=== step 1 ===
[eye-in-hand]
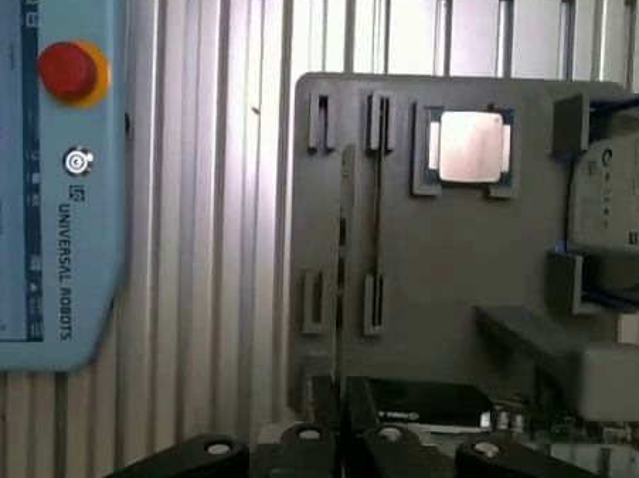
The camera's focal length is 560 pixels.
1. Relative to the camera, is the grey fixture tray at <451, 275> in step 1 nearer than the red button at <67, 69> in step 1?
no
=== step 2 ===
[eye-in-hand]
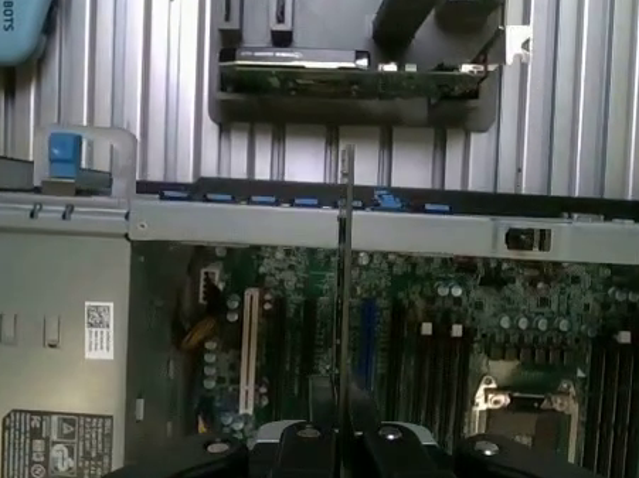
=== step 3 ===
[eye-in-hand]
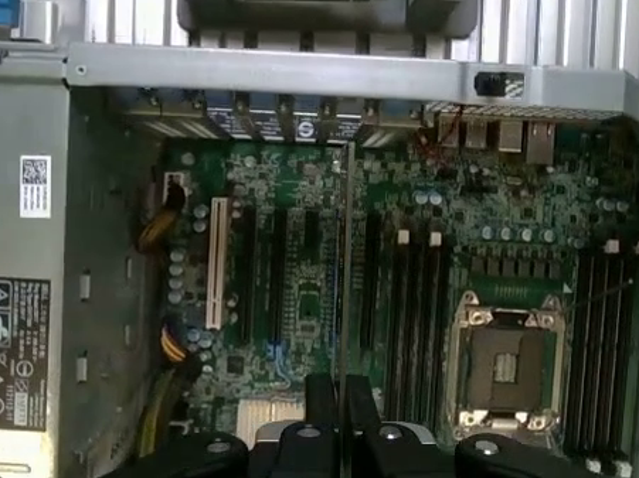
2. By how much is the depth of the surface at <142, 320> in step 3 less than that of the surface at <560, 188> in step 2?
7.0 centimeters
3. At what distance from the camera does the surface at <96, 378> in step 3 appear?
27.3 centimeters
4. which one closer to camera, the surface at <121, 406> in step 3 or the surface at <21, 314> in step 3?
the surface at <21, 314> in step 3
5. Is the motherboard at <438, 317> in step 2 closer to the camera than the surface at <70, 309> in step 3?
no
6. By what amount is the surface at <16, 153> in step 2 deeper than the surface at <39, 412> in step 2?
15.2 centimeters
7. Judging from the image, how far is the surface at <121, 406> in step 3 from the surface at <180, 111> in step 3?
17.2 centimeters
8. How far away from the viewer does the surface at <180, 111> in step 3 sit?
25.6 centimeters
